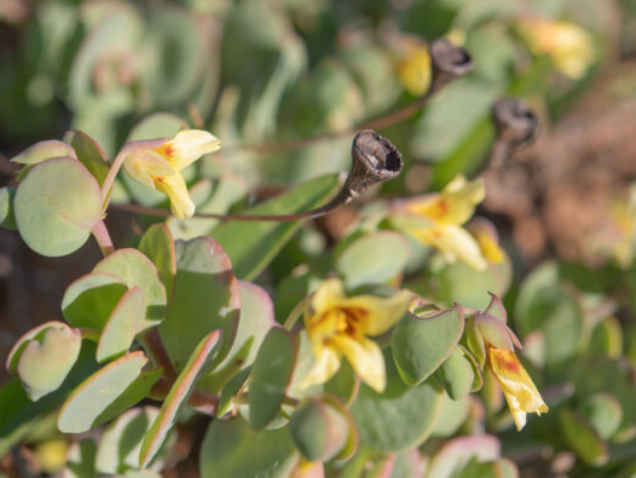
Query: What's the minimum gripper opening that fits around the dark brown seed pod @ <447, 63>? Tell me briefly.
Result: Edge to edge, the dark brown seed pod @ <447, 63> spans 1.0cm.
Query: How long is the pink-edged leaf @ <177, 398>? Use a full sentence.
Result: The object referred to as the pink-edged leaf @ <177, 398> is roughly 3.0cm long.
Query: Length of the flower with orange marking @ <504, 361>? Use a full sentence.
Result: Measured along its longest side, the flower with orange marking @ <504, 361> is about 2.4cm.
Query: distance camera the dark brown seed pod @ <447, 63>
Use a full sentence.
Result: As far as I can tell, the dark brown seed pod @ <447, 63> is 28.7cm from the camera.
